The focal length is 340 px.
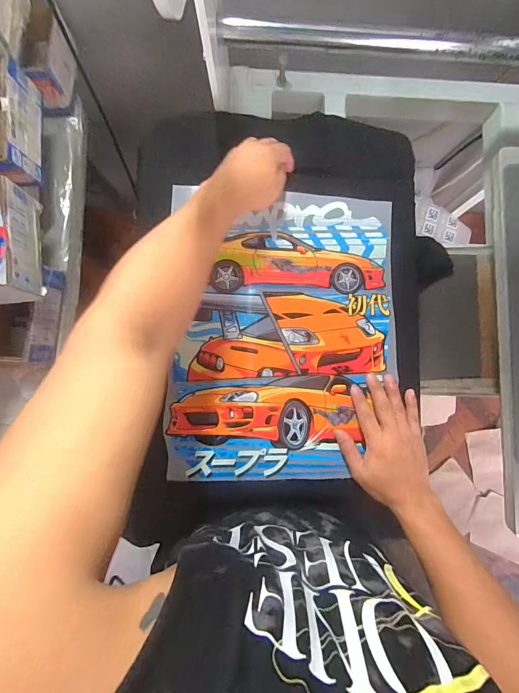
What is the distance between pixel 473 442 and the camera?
55.72 inches

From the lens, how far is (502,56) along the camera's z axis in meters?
0.47

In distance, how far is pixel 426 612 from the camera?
29.2 cm

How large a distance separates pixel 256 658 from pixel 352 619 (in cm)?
9.8

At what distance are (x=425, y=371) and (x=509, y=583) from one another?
145.2cm

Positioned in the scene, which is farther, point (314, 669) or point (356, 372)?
point (356, 372)

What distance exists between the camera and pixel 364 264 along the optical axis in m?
0.50

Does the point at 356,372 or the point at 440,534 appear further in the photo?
the point at 356,372

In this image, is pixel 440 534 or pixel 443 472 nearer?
pixel 440 534

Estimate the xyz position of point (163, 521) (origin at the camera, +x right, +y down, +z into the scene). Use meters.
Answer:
(-0.151, 0.275, 0.569)

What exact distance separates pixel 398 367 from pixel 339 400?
100 millimetres

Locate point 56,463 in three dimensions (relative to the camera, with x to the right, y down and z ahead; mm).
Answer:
(-122, 69, 219)

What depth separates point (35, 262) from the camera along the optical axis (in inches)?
21.38

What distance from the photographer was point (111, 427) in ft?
0.80

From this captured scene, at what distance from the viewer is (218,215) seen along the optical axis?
39.3 centimetres

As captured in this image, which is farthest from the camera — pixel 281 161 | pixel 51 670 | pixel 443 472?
pixel 443 472

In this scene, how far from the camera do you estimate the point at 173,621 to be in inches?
7.76

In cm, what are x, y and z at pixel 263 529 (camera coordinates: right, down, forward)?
(0.5, 19.4, 37.8)

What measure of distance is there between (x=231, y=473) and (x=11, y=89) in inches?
24.85

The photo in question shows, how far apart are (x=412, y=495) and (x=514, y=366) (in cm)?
27.0

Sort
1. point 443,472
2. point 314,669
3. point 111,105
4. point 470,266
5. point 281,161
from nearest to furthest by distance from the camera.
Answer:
point 314,669 < point 281,161 < point 470,266 < point 111,105 < point 443,472

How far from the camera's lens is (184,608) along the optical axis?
0.21 m

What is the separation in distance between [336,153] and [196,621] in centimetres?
56.1
